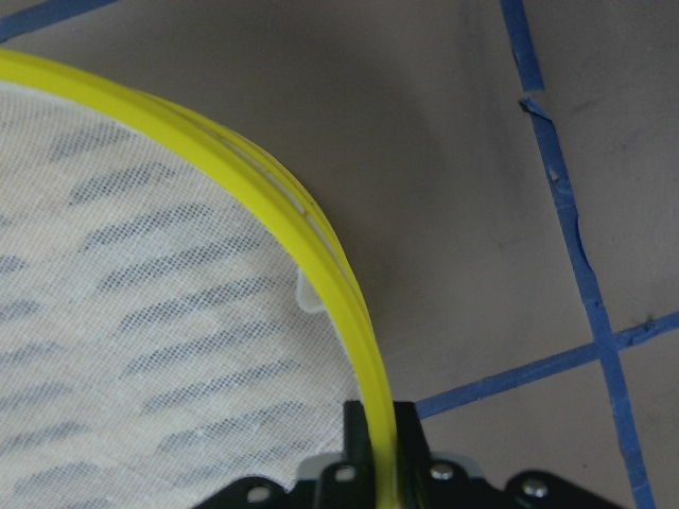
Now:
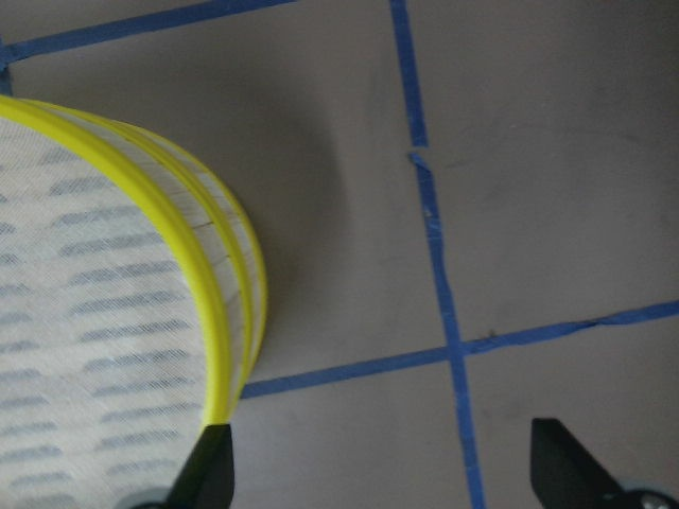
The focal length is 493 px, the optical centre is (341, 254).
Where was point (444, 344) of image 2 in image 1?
[591, 339]
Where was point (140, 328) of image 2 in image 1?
[234, 381]
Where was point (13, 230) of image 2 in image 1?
[28, 266]
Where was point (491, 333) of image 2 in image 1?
[649, 317]
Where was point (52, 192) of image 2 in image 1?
[78, 200]
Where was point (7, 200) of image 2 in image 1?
[13, 223]
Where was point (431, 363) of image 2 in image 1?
[577, 365]
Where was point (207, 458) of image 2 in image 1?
on the gripper
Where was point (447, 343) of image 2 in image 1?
[595, 337]
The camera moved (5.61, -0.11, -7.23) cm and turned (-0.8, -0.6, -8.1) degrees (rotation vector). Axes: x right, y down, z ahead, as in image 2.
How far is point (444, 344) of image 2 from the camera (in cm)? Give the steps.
In image 1: (591, 339)
Lens distortion: small
Corrected for the turn = (591, 339) rotated by (0.8, 0.6, 8.1) degrees = (583, 367)
Disparity in x = 583 − 444 = 139 px
Pixels from centre = 583 − 341 = 242 px
Depth = (focal length × move right − pixels from centre × move ahead) / disparity = (493 × 5.61 − 242 × (-7.23)) / 139 = (2765.73 − (-1749.66)) / 139 = 4515.39 / 139 = 32.5 cm
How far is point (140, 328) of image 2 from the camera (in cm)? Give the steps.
In image 1: (234, 381)
Lens distortion: small
Corrected for the turn = (234, 381) rotated by (0.8, 0.6, 8.1) degrees = (223, 358)
Disparity in x = 223 − 140 = 83 px
Pixels from centre = 223 − 341 = -118 px
Depth = (focal length × move right − pixels from centre × move ahead) / disparity = (493 × 5.61 − (-118) × (-7.23)) / 83 = (2765.73 − 853.14) / 83 = 1912.59 / 83 = 23.0 cm
